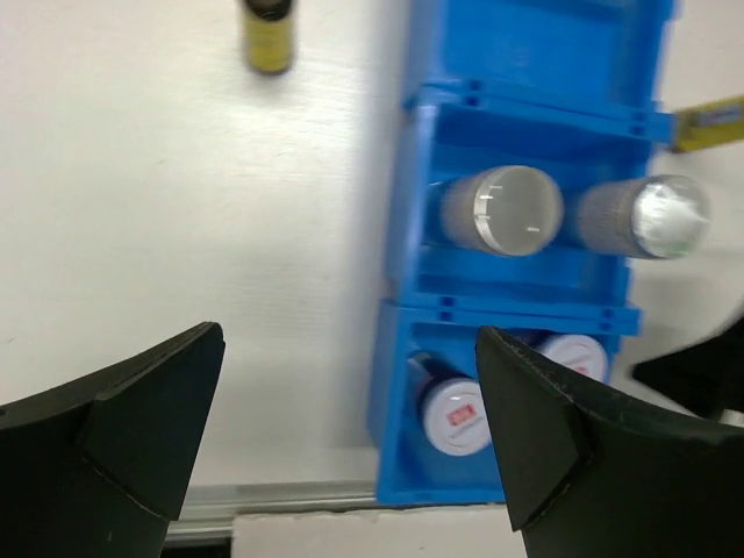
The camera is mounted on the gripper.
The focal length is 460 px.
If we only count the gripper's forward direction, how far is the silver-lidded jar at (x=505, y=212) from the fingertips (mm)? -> around 134 millimetres
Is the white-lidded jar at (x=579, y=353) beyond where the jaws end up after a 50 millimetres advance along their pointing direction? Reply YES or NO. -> YES
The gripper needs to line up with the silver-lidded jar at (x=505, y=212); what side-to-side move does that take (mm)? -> 93 millimetres right
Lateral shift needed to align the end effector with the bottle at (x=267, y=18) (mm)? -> 57 millimetres left
